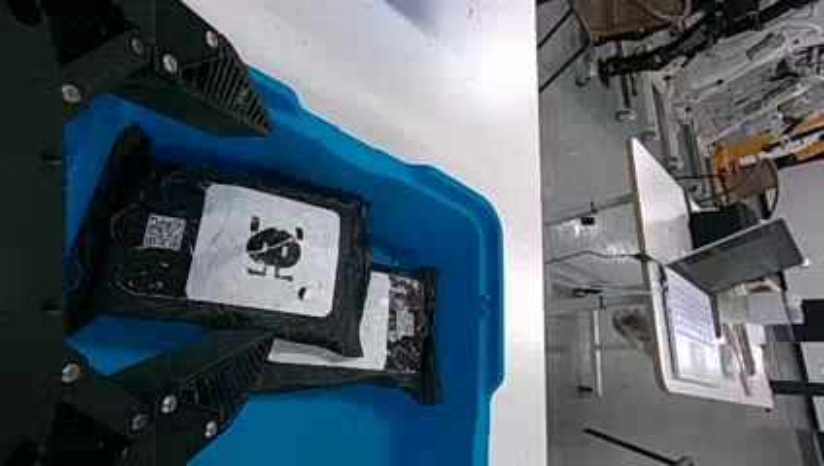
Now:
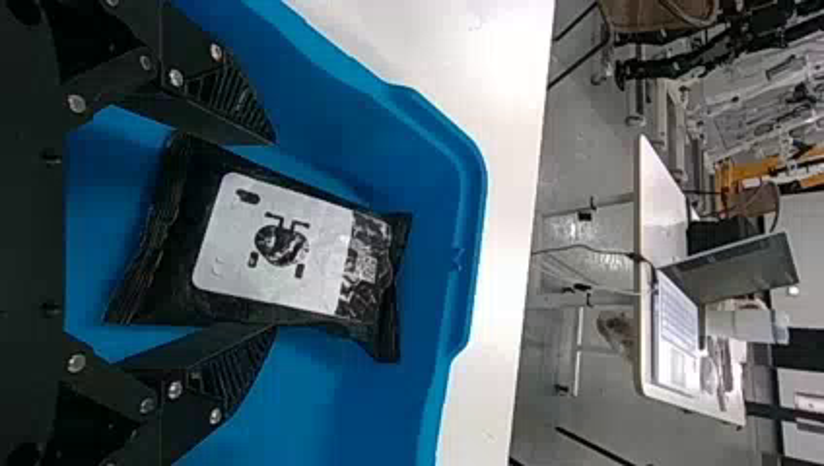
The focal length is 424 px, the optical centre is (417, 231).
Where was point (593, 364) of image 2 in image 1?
[613, 361]
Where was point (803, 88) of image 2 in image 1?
[785, 64]
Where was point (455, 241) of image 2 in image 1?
[481, 290]
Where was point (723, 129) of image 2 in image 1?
[713, 112]
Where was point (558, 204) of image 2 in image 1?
[560, 210]
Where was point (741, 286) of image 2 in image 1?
[750, 271]
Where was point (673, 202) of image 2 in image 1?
[671, 198]
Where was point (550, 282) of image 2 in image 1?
[562, 287]
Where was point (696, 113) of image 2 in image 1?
[683, 100]
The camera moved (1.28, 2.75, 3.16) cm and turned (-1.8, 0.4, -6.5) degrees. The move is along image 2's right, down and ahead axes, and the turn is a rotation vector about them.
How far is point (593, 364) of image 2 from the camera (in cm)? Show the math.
In image 1: (613, 361)
Lens distortion: small
With the camera's turn undone = (613, 361) rotated by (1.8, -0.4, 6.5) degrees = (593, 367)
Shift in y = 367 − 364 = 3 px, too small to triangulate
Estimated depth ≈ 232.6 cm
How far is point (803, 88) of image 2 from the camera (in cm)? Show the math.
In image 1: (785, 64)
Lens distortion: small
With the camera's turn undone = (785, 64) rotated by (1.8, -0.4, 6.5) degrees = (801, 93)
Shift in y = 93 − 88 = 5 px, too small to triangulate
Estimated depth ≈ 331.3 cm
